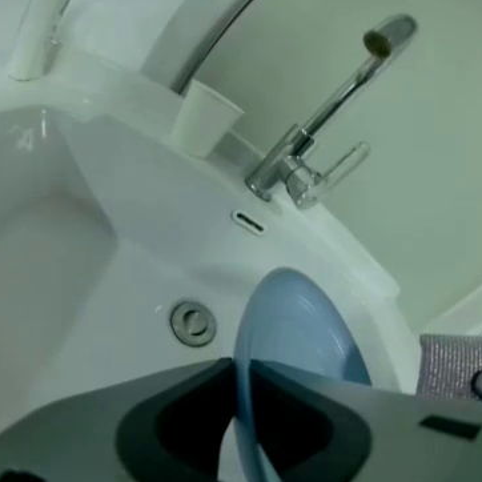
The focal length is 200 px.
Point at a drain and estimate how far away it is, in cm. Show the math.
Location: (192, 320)
Edge pixels: (175, 306), (210, 341)
Size in the image = sqrt((210 - 175)**2 + (341 - 306)**2) = 49 px
True size ~ 6.6 cm
Distance from the camera = focal length * true size / size in the image = 200 * 6.6 / 49 = 26.9 cm
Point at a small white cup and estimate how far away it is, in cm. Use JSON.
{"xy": [207, 119], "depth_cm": 19.0}
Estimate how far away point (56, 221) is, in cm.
18.5
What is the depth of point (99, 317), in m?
0.19
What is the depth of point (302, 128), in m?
0.22
